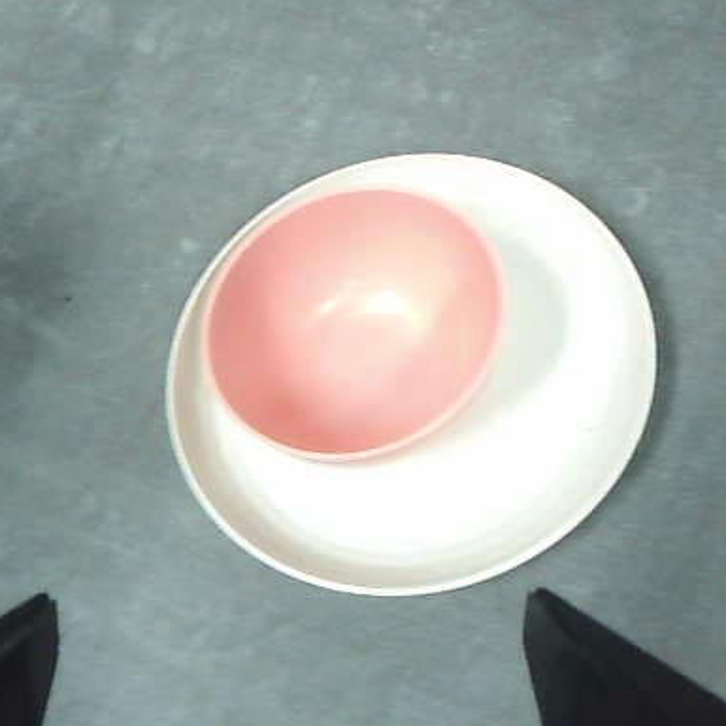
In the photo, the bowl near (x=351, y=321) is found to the right of the gripper.
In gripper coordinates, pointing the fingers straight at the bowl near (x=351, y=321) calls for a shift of 2.9 centimetres to the right and 3.1 centimetres down.
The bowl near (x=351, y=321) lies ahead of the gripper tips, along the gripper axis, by 28.5 centimetres.
